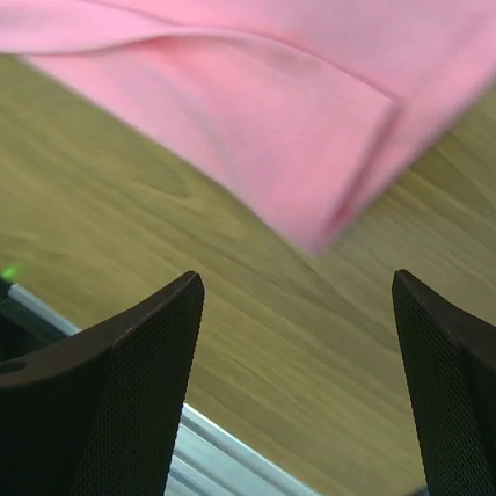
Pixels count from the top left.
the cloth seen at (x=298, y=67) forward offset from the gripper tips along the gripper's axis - 0.07 m
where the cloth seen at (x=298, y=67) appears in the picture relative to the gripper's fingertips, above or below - above
